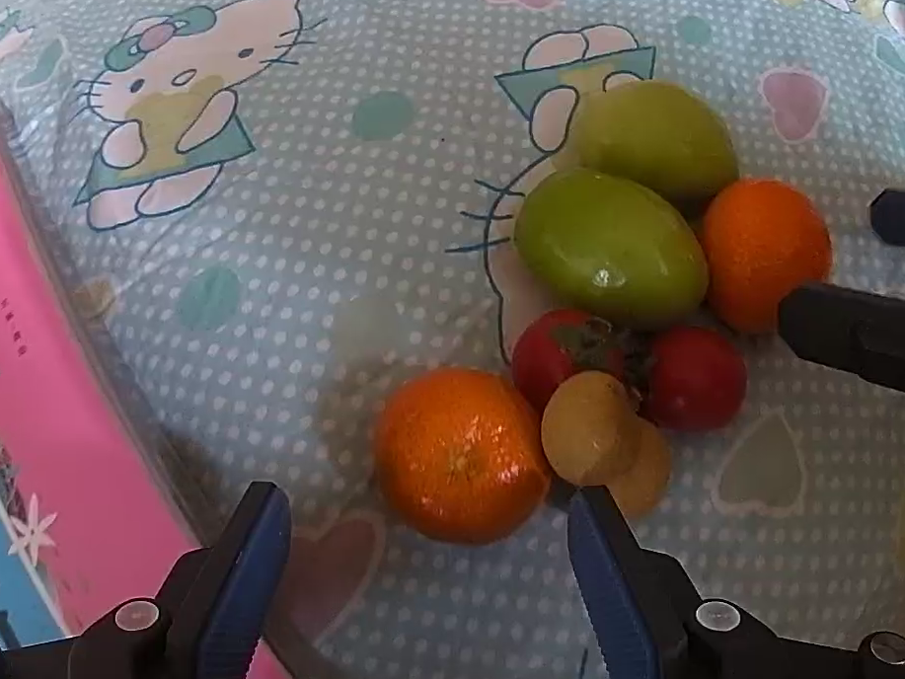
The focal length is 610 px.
In a top-bottom mirrored copy of this photo, which side shows the red fruit at (696, 369), left or right? Answer: right
If the arm on the image's left takes whichever of the two is further left, which does it take, the red fruit at (696, 369) or the tangerine-like orange at (460, 467)? Answer: the tangerine-like orange
